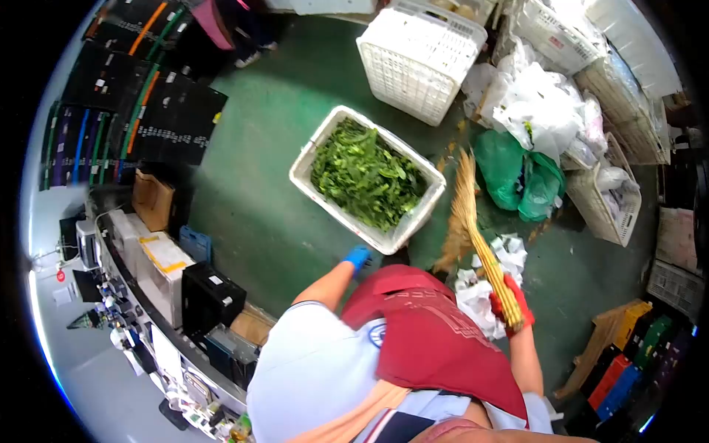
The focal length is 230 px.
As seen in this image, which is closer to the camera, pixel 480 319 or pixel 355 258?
pixel 355 258

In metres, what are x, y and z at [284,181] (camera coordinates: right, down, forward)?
(-0.502, -0.243, 1.330)

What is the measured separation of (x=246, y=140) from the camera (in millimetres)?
1300

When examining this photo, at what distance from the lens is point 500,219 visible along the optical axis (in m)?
1.194

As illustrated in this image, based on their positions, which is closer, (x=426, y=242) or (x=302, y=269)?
(x=426, y=242)

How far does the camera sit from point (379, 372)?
0.166 metres

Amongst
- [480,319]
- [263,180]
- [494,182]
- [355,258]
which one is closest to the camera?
[355,258]

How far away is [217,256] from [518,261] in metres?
2.145

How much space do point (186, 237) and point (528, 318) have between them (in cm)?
213.5

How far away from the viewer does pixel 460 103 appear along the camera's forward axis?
1154 millimetres

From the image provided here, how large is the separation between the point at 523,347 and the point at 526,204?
2.709 ft

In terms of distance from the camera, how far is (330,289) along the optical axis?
0.440 metres

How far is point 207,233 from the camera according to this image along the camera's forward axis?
1.512 metres

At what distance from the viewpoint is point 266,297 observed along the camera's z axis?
5.106 feet

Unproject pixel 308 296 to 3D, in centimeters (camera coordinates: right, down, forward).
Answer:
(-10.6, 13.9, 39.5)

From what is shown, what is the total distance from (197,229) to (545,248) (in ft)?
8.377

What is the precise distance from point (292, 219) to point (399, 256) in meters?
0.691

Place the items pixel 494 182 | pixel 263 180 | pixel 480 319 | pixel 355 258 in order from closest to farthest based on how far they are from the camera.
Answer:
pixel 355 258, pixel 494 182, pixel 480 319, pixel 263 180

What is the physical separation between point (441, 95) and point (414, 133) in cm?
61.2

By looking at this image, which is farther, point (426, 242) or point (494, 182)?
point (426, 242)

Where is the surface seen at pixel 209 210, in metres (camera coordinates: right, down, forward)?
(-1.216, -0.086, 1.464)

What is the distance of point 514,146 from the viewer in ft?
2.833

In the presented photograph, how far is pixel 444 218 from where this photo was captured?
3.885ft
